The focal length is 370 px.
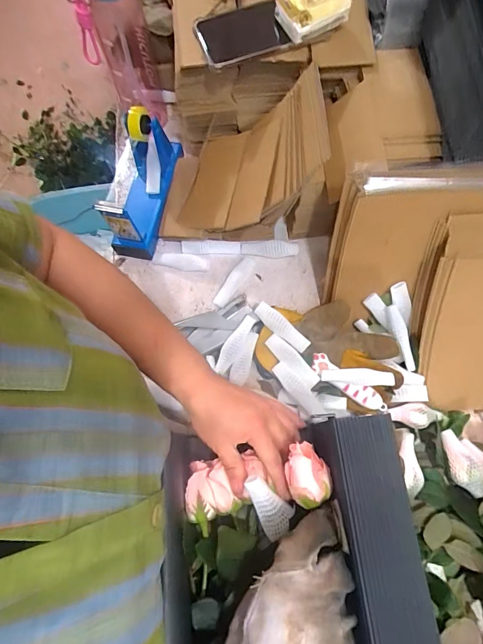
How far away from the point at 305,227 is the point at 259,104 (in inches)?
7.63

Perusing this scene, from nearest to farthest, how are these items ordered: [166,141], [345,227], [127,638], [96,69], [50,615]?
[50,615], [127,638], [345,227], [166,141], [96,69]

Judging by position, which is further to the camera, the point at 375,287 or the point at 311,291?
the point at 311,291

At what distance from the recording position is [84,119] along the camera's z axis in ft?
6.09

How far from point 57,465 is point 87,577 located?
0.06m

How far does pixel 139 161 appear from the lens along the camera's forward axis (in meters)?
0.60

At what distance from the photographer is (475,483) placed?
0.46m

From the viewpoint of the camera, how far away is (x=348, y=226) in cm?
45.3

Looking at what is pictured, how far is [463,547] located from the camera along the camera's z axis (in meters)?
0.42

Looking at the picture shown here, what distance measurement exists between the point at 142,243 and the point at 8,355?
0.41 m

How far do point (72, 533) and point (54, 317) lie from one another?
117 mm

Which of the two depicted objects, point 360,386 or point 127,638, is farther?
point 360,386

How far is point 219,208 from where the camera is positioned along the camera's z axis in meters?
0.54

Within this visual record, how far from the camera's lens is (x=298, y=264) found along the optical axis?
59.8cm

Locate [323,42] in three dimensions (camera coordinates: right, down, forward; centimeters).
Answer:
(10.8, -36.8, 48.7)

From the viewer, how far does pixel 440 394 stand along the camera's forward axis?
1.708 feet

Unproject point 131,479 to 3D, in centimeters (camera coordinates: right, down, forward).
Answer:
(-6.5, 9.3, 21.8)

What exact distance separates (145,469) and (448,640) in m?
0.34

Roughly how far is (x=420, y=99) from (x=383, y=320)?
286mm

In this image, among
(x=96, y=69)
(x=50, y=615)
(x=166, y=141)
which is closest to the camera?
(x=50, y=615)

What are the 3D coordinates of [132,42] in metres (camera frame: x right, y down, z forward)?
(-0.169, -0.434, 0.569)

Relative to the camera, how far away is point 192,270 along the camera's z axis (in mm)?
586
